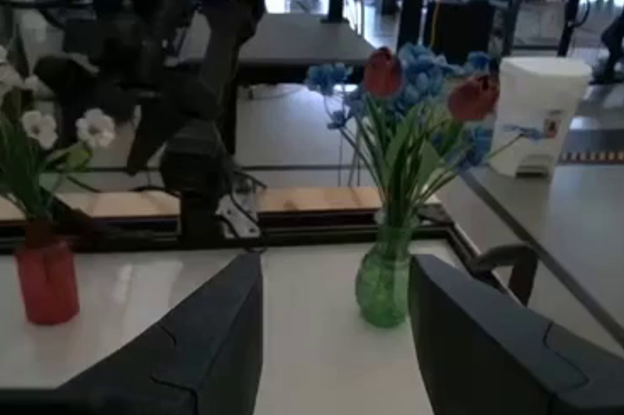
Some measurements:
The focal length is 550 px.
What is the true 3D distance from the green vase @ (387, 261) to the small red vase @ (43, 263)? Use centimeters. Somewhere around 37.5 centimeters.
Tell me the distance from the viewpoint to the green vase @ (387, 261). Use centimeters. About 62.3 centimeters from the camera.
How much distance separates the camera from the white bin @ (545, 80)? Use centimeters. It's roughly 287.9 centimeters from the lens.
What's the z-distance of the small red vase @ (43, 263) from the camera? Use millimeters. 572 millimeters or so.
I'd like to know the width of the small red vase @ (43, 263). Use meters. Around 0.055 meters, I'd say.
